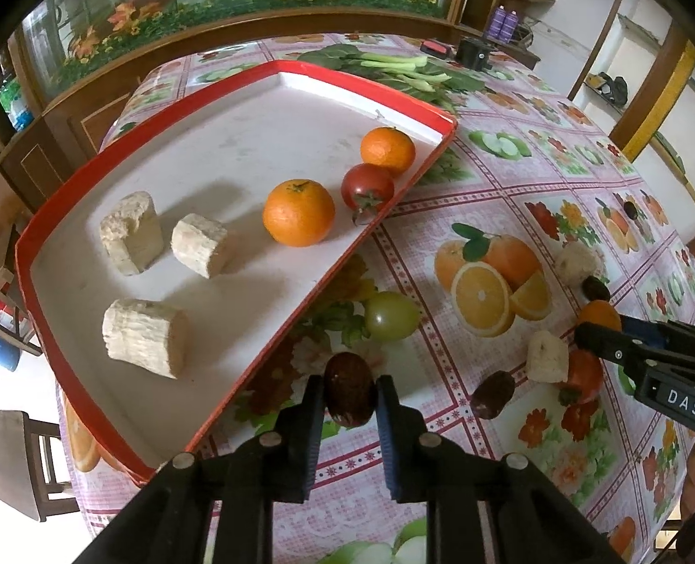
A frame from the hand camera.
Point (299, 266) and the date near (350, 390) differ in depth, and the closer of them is the date near (350, 390).
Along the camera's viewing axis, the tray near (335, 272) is 4.5 inches out.
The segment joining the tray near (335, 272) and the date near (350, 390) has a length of 1.9 inches.
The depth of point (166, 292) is 4.9 inches.
